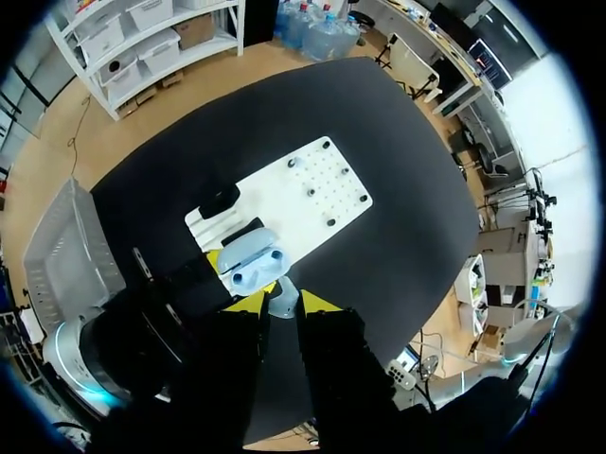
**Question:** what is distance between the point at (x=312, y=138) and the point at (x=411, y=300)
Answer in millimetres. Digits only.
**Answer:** 394

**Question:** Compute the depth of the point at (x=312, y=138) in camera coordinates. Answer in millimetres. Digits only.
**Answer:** 357

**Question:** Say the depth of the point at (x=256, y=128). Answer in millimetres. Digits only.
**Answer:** 340

